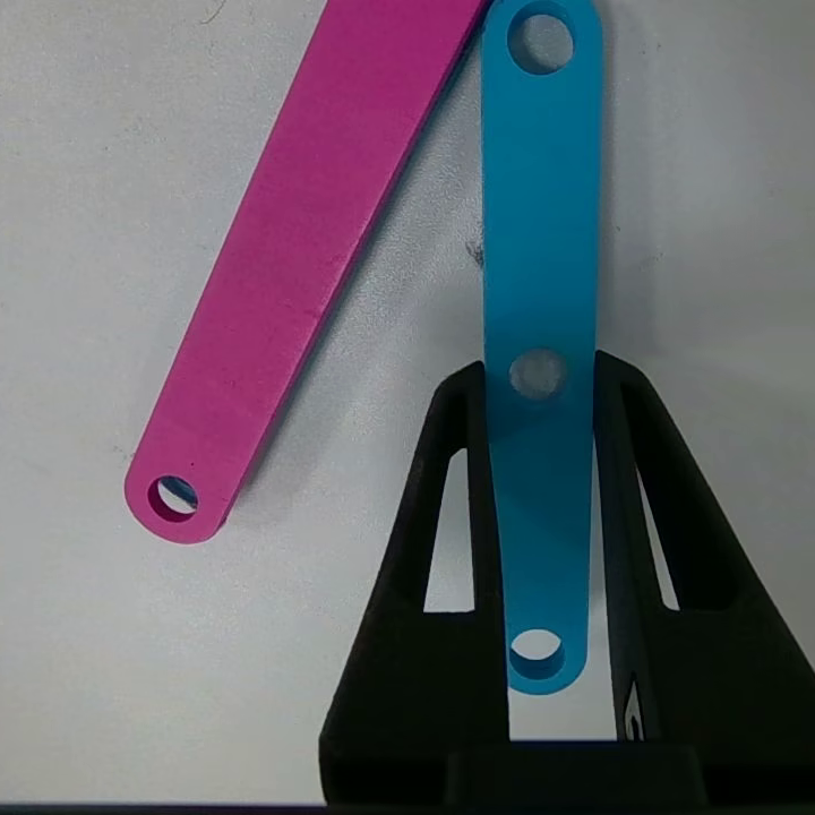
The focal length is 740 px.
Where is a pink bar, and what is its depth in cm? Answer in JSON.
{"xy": [387, 43], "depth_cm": 10.7}
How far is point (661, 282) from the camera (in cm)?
12.5
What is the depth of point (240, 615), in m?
0.157
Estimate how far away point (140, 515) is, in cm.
13.9
